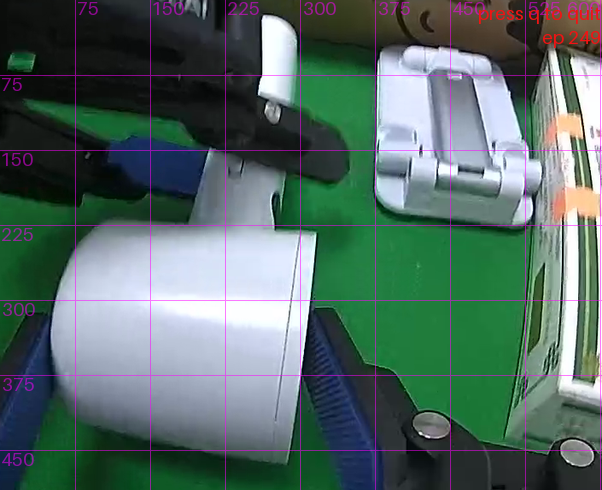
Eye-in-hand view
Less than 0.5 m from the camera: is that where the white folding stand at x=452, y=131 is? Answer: Yes
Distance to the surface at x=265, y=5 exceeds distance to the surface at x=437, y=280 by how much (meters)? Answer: 0.067 m
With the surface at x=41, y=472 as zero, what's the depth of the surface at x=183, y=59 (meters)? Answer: -0.049 m
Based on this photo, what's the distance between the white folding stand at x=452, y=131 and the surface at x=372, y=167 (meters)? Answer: 0.039 m
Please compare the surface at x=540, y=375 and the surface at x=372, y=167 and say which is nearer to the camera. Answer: The surface at x=540, y=375
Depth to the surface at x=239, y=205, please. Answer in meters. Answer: 0.147 m
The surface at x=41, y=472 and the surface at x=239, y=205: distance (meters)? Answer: 0.104 m
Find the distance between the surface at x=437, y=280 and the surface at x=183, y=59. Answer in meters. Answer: 0.129 m
